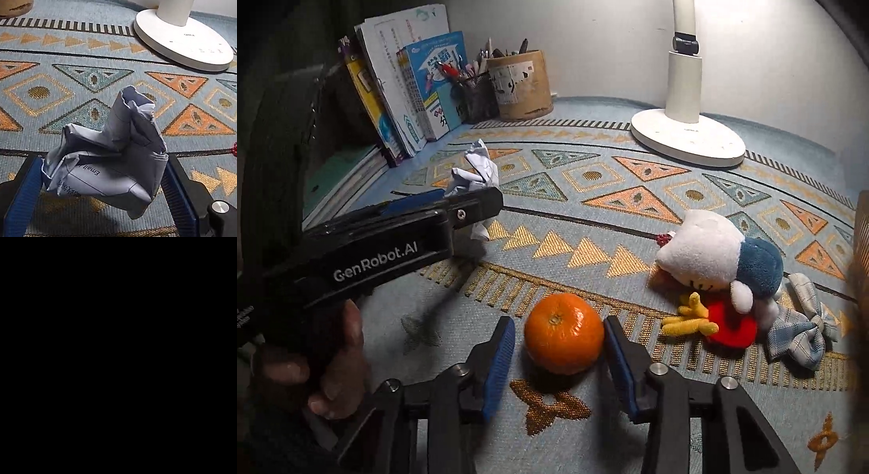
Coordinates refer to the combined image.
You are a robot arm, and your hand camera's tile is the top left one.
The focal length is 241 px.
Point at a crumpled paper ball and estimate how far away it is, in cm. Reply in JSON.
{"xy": [108, 159], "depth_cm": 11.7}
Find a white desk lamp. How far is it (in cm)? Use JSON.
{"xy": [184, 39], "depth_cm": 31.0}
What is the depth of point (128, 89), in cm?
11.3
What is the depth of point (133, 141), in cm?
11.4
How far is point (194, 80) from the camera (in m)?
0.267
